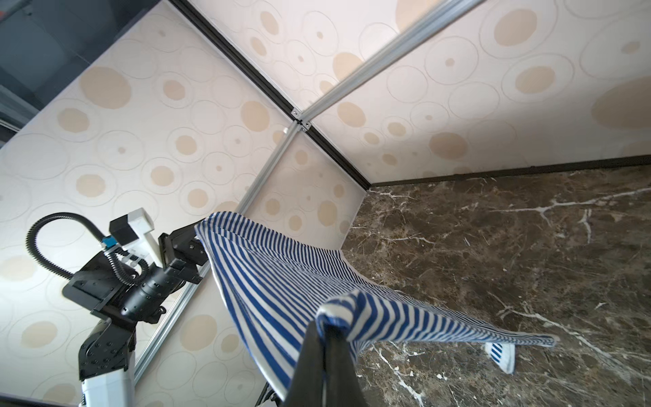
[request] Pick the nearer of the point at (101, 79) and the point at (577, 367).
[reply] the point at (577, 367)
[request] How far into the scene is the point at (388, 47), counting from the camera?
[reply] 19.6 inches
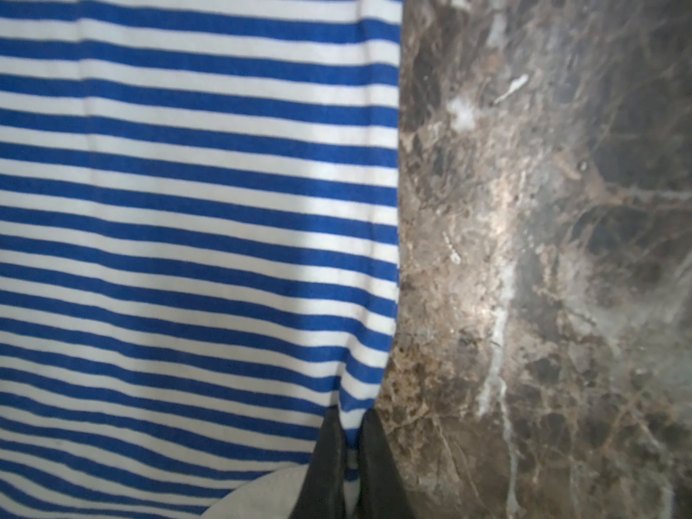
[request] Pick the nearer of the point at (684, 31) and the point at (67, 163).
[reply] the point at (684, 31)
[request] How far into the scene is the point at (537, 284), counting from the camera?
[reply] 3.3 inches
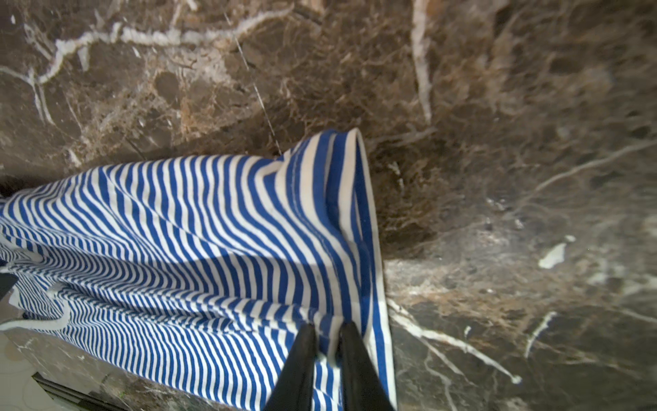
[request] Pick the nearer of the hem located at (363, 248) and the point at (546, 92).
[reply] the point at (546, 92)
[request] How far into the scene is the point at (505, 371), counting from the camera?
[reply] 4.5 inches
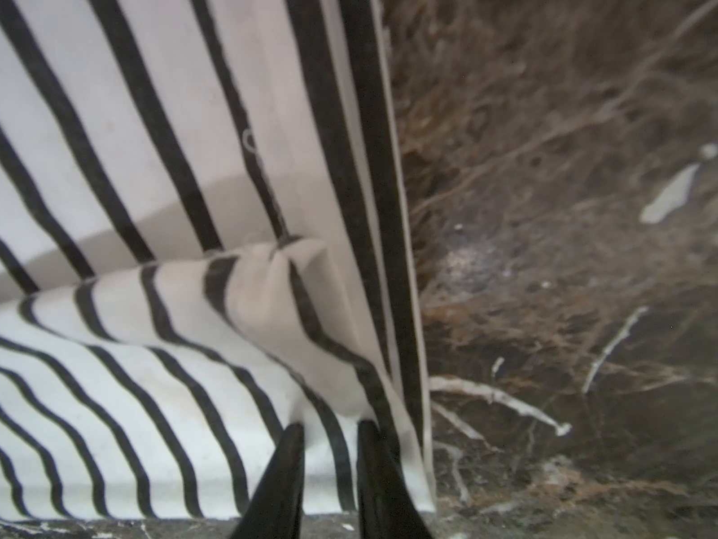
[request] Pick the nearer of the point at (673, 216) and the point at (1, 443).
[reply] the point at (673, 216)
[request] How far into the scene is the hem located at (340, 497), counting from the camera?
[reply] 4.3 inches
